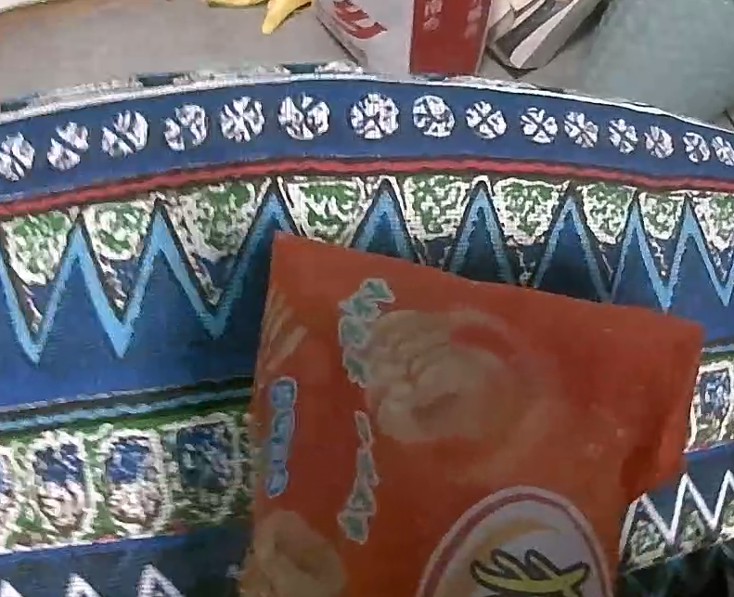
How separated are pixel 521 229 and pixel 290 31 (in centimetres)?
61.4

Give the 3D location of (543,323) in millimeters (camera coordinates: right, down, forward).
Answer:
(33, 4, 103)

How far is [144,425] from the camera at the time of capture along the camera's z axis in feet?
0.382

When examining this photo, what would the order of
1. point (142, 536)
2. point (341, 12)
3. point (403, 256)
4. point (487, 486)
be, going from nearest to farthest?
point (487, 486), point (142, 536), point (403, 256), point (341, 12)

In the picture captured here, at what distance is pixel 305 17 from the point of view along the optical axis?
0.657m

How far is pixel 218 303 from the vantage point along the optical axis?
4.93 inches

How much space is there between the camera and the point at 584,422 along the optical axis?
9.3 centimetres

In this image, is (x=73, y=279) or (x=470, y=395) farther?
(x=73, y=279)

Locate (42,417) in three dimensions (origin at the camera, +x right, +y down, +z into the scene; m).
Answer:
(-0.074, 0.023, 0.112)

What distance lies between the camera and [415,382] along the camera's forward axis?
0.097 meters

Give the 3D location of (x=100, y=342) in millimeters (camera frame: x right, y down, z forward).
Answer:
(-60, 7, 118)

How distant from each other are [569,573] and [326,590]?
41 mm

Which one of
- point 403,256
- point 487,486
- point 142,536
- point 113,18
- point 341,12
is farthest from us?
point 113,18

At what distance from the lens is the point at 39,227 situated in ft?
0.387

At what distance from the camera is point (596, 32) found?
0.644m

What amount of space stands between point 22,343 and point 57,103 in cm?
5.9

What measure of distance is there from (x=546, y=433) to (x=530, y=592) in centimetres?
2.7

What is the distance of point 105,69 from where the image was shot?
59.9cm

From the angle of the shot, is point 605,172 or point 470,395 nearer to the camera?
point 470,395

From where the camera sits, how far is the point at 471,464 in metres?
0.090

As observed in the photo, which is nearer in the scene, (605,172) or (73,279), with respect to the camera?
(73,279)

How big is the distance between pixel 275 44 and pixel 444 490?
0.661 metres
